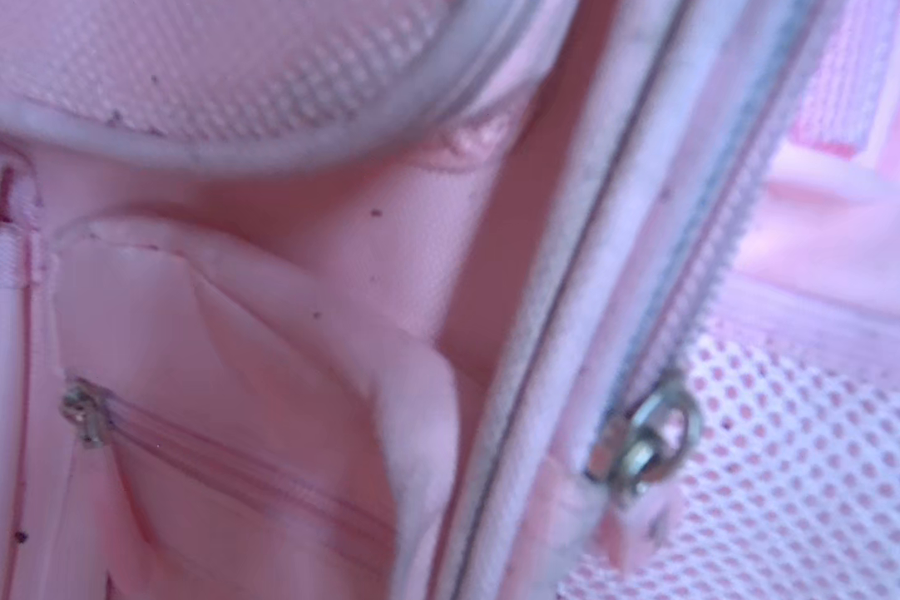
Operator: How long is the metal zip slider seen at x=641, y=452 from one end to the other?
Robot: approximately 14 mm
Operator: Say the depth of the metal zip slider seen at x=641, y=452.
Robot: approximately 65 mm
